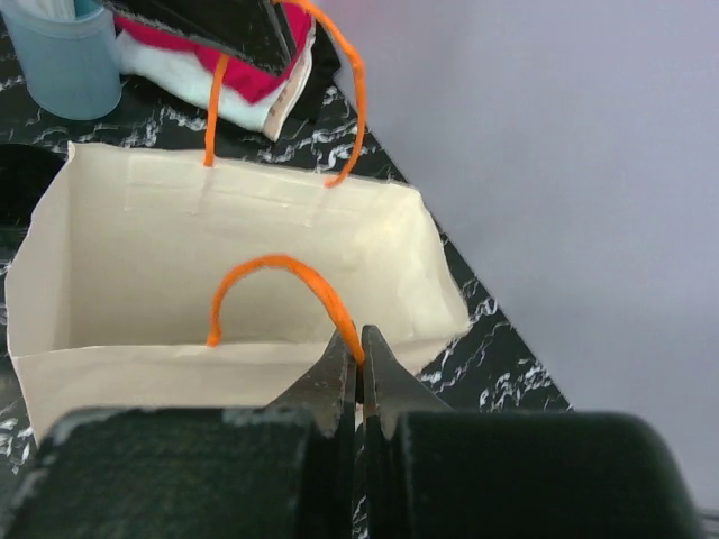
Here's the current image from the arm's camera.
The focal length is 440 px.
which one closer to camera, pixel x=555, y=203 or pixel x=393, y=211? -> pixel x=393, y=211
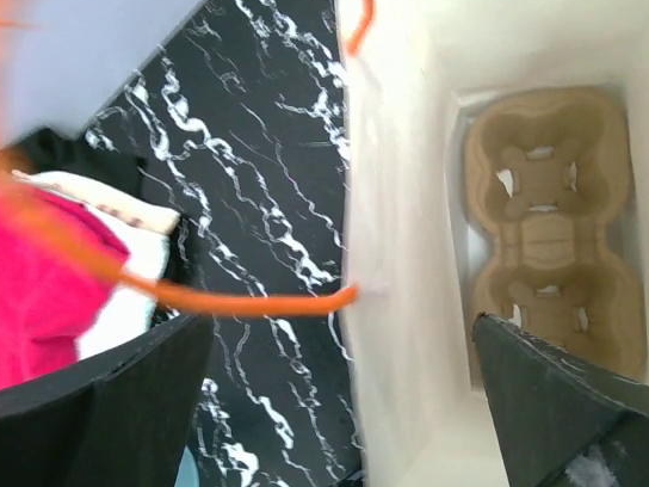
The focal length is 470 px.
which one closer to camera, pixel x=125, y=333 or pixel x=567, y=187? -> pixel x=567, y=187
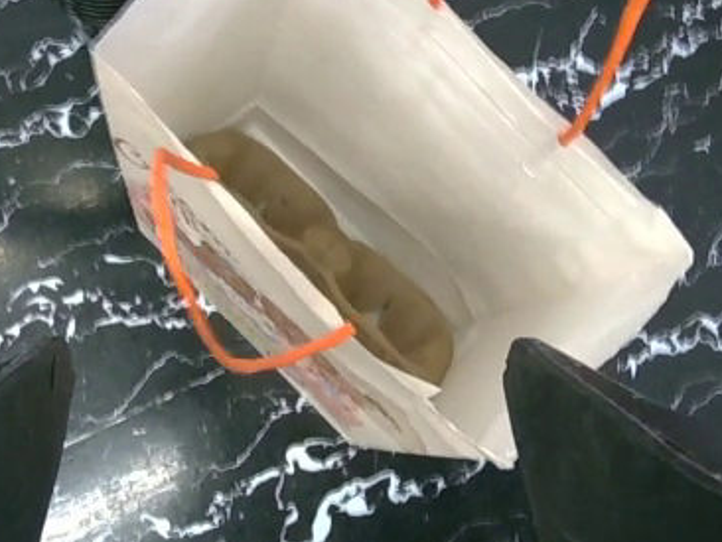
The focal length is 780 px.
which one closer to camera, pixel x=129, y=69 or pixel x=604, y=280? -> pixel x=129, y=69
